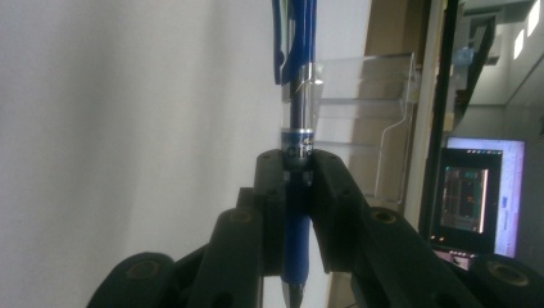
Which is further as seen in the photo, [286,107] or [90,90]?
[90,90]

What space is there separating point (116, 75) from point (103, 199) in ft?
0.184

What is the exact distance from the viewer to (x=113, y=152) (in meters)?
0.127

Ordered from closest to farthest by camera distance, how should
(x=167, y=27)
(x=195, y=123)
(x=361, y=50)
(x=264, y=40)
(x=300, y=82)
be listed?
(x=300, y=82) < (x=167, y=27) < (x=195, y=123) < (x=264, y=40) < (x=361, y=50)

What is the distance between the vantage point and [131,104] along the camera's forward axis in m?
0.131

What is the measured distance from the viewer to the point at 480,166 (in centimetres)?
180.7

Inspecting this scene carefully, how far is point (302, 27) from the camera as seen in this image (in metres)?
0.083

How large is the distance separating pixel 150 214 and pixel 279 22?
0.116m

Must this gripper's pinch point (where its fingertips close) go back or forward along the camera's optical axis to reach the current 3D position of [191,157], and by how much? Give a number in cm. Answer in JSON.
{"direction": "forward", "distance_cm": 5.6}

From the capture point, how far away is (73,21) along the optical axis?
10.8cm

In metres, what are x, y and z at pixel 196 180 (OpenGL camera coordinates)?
(-0.046, -0.016, -0.173)

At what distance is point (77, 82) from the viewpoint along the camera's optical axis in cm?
11.1

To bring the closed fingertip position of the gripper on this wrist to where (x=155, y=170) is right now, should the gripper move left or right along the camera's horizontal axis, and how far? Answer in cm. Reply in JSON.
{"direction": "left", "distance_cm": 7.0}

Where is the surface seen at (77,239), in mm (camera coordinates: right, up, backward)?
(-82, -36, -117)

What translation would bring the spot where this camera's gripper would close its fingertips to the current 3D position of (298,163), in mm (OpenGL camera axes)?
(0, 3, 21)

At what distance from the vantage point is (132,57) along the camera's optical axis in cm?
12.9

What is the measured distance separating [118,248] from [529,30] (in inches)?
156.98

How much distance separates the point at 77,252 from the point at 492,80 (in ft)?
12.478

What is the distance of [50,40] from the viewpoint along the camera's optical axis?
4.01 inches

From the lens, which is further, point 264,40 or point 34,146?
point 264,40

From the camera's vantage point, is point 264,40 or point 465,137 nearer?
point 264,40

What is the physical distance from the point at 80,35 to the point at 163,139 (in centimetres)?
5.8

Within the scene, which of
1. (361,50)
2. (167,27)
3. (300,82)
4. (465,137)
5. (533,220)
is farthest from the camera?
(465,137)

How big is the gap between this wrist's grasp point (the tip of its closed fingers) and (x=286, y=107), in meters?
0.031

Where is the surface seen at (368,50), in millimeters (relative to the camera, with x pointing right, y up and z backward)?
(614, 652, -1755)

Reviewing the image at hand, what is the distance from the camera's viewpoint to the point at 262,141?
0.233 metres

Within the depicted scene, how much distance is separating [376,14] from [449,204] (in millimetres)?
1340
